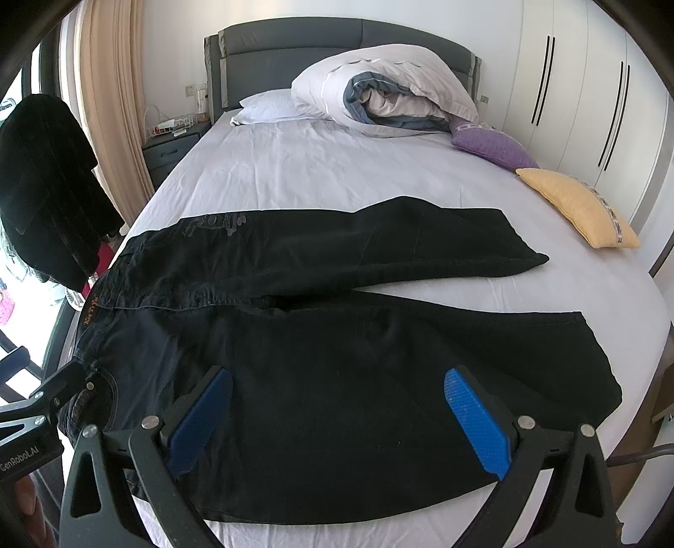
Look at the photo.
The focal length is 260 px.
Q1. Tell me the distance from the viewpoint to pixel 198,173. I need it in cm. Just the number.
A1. 56.0

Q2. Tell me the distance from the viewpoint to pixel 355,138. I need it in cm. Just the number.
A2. 75.1

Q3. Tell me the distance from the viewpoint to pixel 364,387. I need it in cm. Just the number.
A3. 22.1

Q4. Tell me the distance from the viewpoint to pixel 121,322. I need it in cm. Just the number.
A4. 25.0

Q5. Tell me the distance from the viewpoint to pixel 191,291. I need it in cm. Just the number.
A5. 28.3

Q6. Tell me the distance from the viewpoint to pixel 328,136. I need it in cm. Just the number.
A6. 75.4

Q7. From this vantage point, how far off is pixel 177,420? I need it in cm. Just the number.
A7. 6.7

